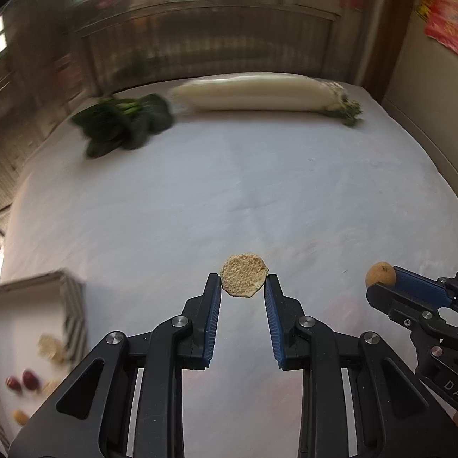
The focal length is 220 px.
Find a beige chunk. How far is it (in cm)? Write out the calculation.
Location: (243, 274)
Edges: (226, 291), (260, 257)
Size in the image = √((260 − 226)² + (291 − 257)²) = 48 px
Actual size ≈ 2.7 cm
Depth = focal length × actual size ÷ size in the image = 220 × 2.7 ÷ 48 = 12.4 cm
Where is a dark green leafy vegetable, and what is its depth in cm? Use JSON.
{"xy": [116, 123], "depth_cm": 27.4}
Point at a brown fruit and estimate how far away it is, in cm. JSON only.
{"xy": [382, 272], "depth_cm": 12.7}
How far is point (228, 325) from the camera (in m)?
0.173
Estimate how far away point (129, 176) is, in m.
0.255
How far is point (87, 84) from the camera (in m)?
0.327
